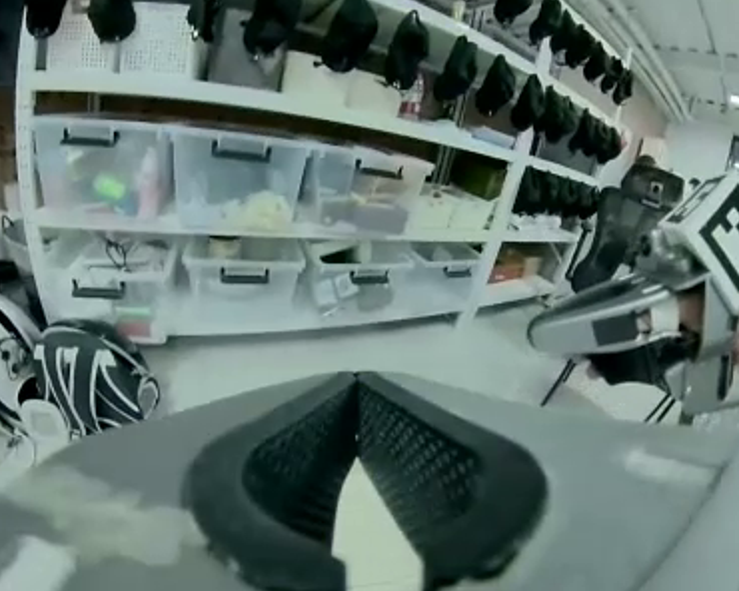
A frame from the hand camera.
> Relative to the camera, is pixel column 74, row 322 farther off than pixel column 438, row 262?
No.
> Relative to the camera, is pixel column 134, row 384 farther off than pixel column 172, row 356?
No.
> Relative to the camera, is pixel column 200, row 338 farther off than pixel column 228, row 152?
Yes.
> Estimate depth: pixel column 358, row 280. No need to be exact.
117 cm.
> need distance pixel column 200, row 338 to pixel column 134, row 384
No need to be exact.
51 cm.
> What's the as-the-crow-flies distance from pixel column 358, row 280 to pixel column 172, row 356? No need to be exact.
82 cm.
